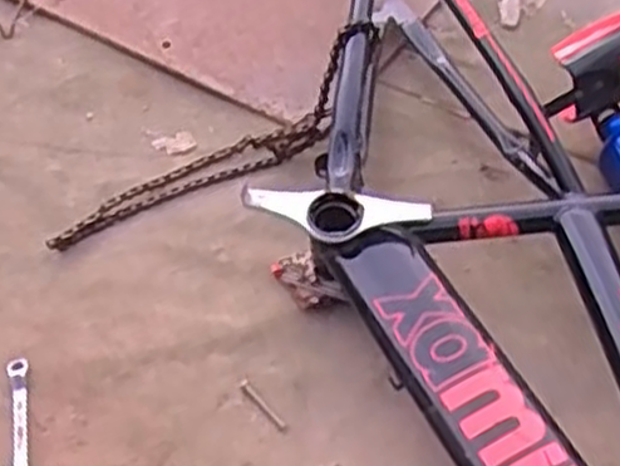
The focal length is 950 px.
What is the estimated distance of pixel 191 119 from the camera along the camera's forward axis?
0.956m

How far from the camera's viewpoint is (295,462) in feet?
2.434

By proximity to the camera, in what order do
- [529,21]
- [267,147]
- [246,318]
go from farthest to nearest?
[529,21] > [267,147] > [246,318]

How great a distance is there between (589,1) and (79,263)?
618 mm

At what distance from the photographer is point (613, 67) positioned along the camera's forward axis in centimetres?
85.8

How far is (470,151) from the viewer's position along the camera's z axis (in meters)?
0.916

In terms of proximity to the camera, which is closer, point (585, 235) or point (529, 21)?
point (585, 235)

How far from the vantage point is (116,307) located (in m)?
0.829

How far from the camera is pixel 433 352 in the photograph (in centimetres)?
71.8

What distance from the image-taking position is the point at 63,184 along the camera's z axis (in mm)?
915

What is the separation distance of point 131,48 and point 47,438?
0.440 meters

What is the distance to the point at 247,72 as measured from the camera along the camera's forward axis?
1.003 meters

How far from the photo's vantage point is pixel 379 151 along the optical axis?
2.990 feet

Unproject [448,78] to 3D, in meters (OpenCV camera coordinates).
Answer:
(0.138, -0.154, 0.945)

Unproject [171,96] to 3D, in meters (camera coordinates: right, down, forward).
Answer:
(-0.144, -0.142, 0.976)

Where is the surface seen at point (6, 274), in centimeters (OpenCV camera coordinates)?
(-27.5, 3.8, 85.7)

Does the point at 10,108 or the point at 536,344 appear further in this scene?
the point at 10,108

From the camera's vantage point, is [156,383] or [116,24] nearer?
[156,383]

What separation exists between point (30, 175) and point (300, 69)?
29.6 cm

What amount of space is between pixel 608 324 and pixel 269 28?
50.2cm

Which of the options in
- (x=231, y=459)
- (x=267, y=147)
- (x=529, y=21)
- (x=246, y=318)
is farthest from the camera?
(x=529, y=21)

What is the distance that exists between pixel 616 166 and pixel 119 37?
0.536 m

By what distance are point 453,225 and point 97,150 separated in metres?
0.374
